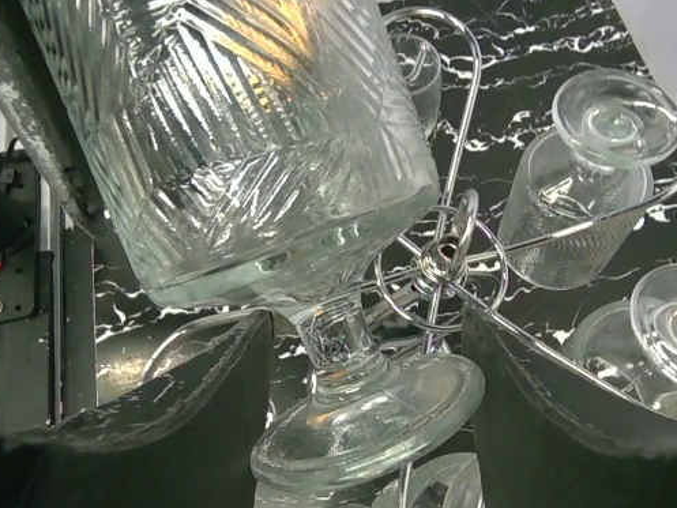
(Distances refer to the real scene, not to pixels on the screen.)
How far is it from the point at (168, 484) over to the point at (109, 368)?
About 0.506m.
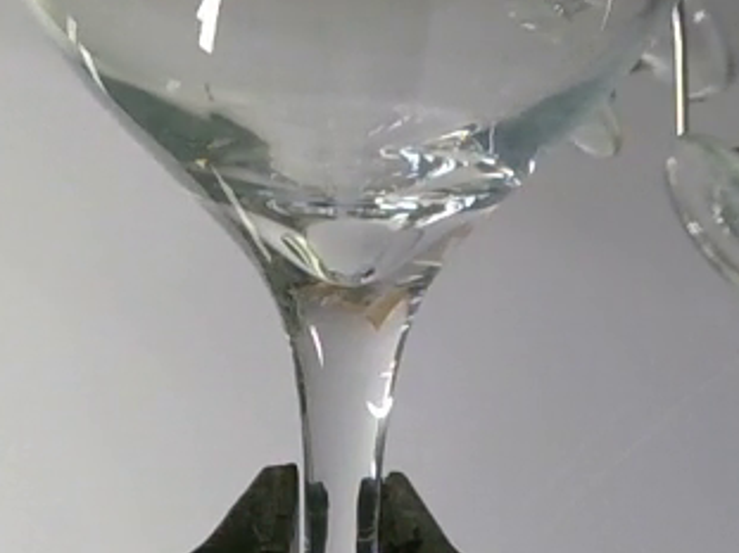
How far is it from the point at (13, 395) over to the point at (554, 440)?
About 0.417m.
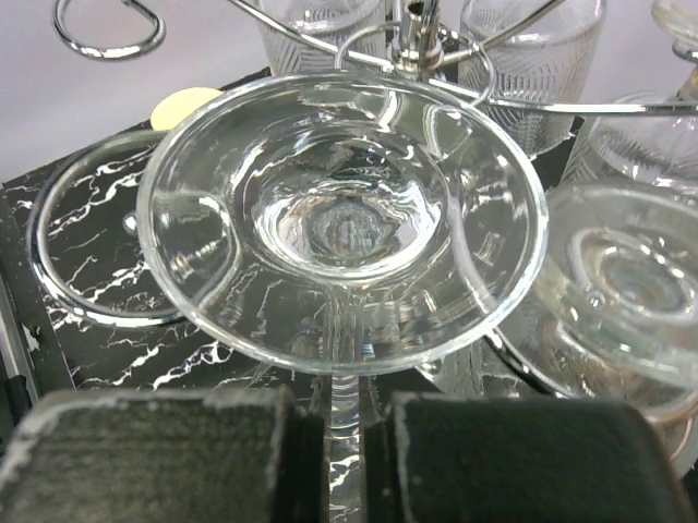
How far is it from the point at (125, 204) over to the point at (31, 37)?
About 0.225m.
